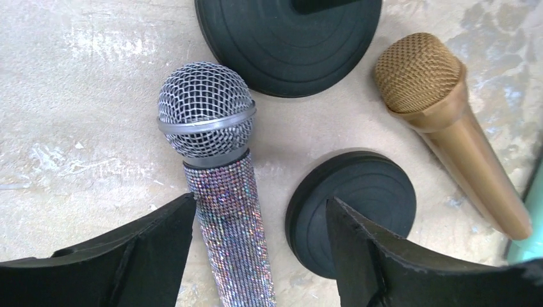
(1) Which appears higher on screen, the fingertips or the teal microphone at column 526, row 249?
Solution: the fingertips
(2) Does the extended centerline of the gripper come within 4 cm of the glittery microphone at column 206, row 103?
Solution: no
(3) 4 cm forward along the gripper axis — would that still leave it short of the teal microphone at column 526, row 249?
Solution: no
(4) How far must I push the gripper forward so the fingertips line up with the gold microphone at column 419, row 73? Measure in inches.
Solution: 2.2
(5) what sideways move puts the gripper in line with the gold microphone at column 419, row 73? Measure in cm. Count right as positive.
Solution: +8.9
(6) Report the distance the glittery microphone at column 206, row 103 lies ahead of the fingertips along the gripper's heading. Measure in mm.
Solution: 19
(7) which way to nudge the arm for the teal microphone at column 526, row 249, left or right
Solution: right
